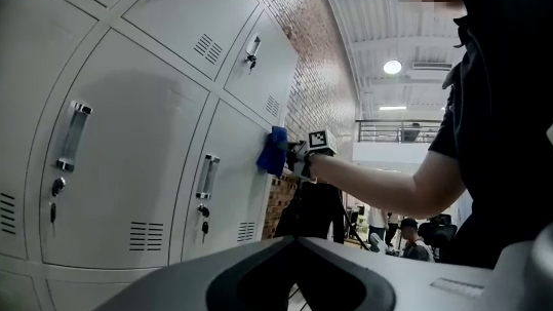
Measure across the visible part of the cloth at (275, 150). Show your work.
Real span ~ 16.7 cm
Endpoints: (267, 173), (283, 129)
Span in pixels = sqrt((283 - 267)**2 + (173 - 129)**2) = 47 px
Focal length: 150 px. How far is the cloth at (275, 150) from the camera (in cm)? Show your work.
Distance from the camera = focal length * real span / span in pixels = 150 * 16.7 / 47 = 53.3 cm
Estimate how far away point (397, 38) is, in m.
3.342
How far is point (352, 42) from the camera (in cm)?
390.9
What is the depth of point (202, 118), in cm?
33.1
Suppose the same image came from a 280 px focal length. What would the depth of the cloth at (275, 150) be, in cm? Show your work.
Distance from the camera = focal length * real span / span in pixels = 280 * 16.7 / 47 = 99.5 cm
